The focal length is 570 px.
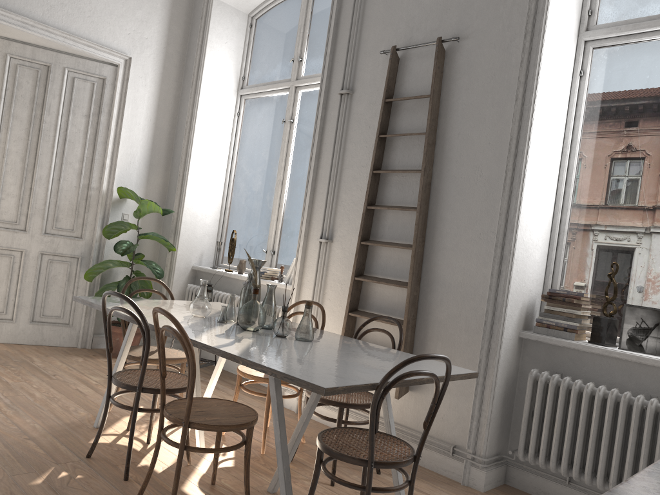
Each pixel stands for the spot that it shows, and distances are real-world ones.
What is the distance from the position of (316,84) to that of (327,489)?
12.2ft

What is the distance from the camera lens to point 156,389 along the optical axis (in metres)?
2.92

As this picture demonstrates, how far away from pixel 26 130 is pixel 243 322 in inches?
144

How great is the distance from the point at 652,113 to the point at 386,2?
6.61 feet

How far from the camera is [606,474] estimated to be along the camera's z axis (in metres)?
3.05

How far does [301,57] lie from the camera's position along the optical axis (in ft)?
18.4

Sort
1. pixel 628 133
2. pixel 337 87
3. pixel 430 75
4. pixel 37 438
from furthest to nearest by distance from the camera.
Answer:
1. pixel 337 87
2. pixel 430 75
3. pixel 628 133
4. pixel 37 438

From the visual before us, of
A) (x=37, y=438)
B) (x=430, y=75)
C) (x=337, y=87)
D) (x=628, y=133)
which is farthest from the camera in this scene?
(x=337, y=87)

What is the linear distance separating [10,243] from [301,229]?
2859 millimetres

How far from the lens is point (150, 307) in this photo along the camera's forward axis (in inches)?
137

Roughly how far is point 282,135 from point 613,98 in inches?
122

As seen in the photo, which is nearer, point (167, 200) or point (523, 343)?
point (523, 343)

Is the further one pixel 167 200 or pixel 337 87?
pixel 167 200

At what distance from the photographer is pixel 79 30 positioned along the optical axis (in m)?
5.34

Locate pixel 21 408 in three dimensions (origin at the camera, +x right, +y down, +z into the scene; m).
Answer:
(-1.97, 1.00, 3.66)

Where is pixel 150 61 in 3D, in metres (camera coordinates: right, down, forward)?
(-1.84, -1.96, 5.87)

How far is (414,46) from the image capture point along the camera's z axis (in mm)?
3961

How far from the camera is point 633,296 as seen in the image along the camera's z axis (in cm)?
338

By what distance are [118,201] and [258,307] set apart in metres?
3.30

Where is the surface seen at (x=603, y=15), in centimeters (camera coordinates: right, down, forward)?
(175, -152, 366)

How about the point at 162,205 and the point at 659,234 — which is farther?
the point at 162,205

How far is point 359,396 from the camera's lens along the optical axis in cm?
339

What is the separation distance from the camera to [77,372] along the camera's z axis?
4712 millimetres
